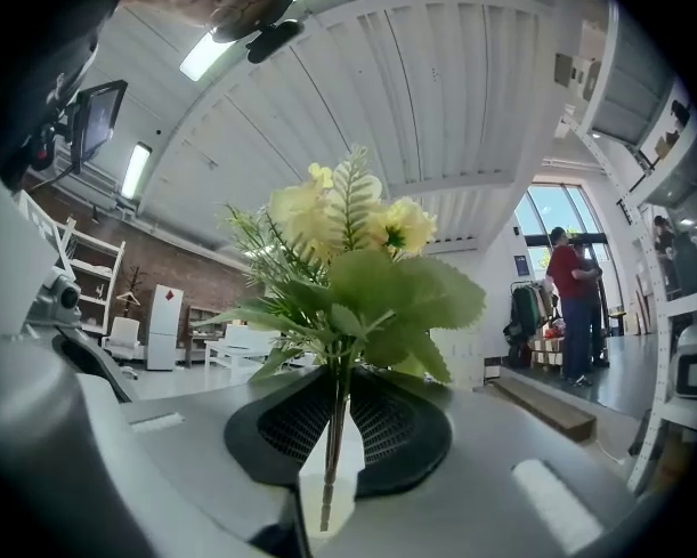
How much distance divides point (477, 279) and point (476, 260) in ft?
1.28

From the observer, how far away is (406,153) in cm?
161.2

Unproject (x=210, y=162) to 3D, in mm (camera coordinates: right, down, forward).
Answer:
(-1661, -1425, 1506)

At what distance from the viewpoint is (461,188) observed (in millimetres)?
1785

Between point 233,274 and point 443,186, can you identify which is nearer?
point 443,186

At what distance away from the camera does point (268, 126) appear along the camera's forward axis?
1.26 m

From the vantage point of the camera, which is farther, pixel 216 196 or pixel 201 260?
pixel 201 260

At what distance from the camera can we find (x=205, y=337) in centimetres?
291.0

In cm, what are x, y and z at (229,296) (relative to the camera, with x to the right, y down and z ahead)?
(-302.1, 43.5, 385.0)

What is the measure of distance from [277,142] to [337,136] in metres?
0.63

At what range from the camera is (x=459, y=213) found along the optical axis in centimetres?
252.9

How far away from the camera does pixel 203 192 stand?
1927mm

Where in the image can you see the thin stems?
[333,439]

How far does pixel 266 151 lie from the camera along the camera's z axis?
1.54 metres

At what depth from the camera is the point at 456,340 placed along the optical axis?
2.59 metres

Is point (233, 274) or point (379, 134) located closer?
point (379, 134)

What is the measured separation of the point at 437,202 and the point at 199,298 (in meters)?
4.98

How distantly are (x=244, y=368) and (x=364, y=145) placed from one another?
268.8 cm
